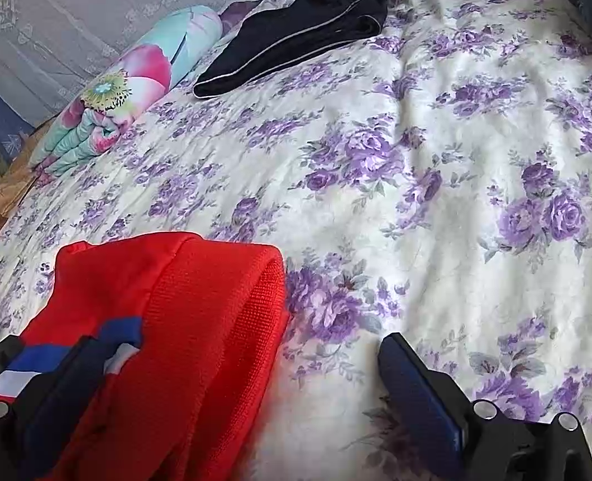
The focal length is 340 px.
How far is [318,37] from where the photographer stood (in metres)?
0.35

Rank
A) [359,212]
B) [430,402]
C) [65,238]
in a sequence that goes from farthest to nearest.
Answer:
[65,238] > [359,212] > [430,402]

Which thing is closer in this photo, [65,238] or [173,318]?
[173,318]

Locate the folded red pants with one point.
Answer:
(185, 364)

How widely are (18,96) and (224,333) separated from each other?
4.496 ft

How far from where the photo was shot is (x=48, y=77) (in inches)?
32.70

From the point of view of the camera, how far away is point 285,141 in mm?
231

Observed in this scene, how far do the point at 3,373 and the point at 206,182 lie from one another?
20.8cm

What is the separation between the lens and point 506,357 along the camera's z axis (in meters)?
0.09

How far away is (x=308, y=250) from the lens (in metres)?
0.15

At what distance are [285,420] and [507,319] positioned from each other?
82 millimetres

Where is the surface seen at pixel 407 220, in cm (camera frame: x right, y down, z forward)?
(4.9, -0.9, 14.5)

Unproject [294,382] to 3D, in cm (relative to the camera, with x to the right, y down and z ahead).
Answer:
(0.0, 4.9, 11.2)

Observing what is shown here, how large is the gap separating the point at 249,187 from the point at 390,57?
0.602 feet

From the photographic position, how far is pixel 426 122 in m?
0.18

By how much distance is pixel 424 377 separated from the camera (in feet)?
0.27

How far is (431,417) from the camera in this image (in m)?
0.07

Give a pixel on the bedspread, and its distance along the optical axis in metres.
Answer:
[436,196], 0.146 metres

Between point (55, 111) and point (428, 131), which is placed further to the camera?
point (55, 111)
